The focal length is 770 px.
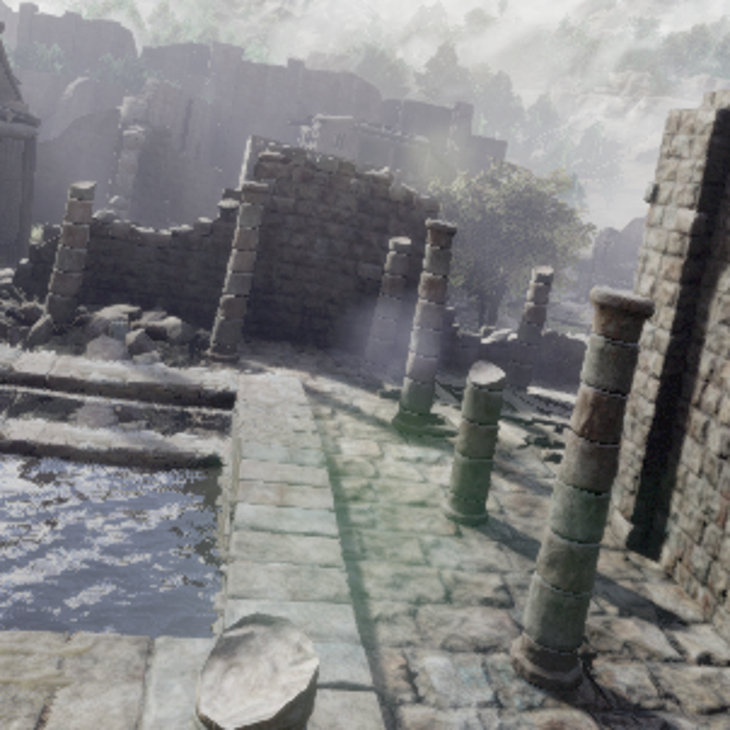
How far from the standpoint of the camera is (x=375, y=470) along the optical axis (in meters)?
12.8

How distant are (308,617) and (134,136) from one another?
92.1 ft

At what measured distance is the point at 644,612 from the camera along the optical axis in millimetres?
10089

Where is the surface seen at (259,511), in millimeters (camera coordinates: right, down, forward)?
(-1243, 1685, 9952)

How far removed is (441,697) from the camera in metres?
7.75

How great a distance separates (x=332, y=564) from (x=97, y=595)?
2.45 m

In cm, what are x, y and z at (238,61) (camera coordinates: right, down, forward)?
(-980, -2357, 5756)

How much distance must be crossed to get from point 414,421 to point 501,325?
2876cm

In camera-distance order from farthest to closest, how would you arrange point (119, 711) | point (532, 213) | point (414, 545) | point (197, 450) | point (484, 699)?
point (532, 213)
point (197, 450)
point (414, 545)
point (484, 699)
point (119, 711)

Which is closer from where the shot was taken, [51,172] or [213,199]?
[51,172]

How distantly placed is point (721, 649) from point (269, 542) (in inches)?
217

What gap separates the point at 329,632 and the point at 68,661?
2260 mm

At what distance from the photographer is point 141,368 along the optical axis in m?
15.0

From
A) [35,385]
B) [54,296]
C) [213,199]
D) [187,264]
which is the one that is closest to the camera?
[35,385]

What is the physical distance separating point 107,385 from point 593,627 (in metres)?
8.95

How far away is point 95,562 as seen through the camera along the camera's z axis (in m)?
9.44

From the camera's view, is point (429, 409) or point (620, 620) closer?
point (620, 620)

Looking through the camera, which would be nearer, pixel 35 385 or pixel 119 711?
pixel 119 711

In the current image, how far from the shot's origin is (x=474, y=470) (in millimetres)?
11357

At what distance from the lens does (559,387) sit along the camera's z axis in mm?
21357

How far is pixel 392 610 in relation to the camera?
29.6 feet

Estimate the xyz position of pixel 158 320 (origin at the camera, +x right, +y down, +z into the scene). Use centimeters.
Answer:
(-451, -111, 1750)

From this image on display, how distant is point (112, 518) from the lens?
10433mm
